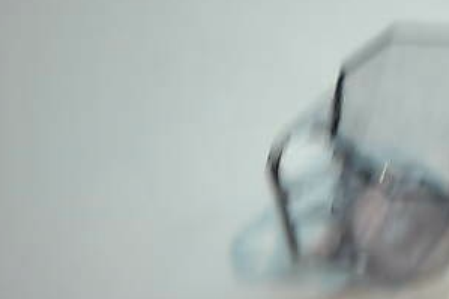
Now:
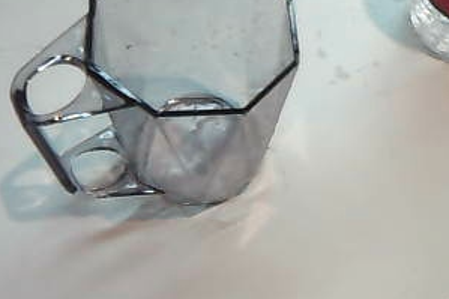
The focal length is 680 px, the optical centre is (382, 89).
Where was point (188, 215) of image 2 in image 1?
[392, 297]
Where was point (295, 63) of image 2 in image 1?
out of view
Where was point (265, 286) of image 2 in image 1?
out of view
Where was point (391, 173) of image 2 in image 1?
out of view
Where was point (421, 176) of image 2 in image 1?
out of view
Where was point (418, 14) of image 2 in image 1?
out of view
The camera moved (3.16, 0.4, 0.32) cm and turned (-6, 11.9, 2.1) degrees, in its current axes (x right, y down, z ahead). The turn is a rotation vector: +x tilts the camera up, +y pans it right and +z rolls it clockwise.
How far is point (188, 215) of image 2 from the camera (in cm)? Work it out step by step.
In image 1: (392, 297)
Lens distortion: small
With the camera's turn undone = (392, 297) rotated by (6, -11.9, -2.1) degrees = (257, 226)
Disparity in x = 257 - 188 = 69 px
Pixels from centre = 257 - 382 = -125 px
Depth = (focal length * move right - pixels from centre * move ahead) / disparity = (680 * 3.16 - (-125) * 0.32) / 69 = (2148.8 - (-40)) / 69 = 2188.8 / 69 = 31.7 cm
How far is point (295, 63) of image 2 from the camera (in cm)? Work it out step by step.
In image 1: out of view, so can't triangulate
Depth: about 26.4 cm
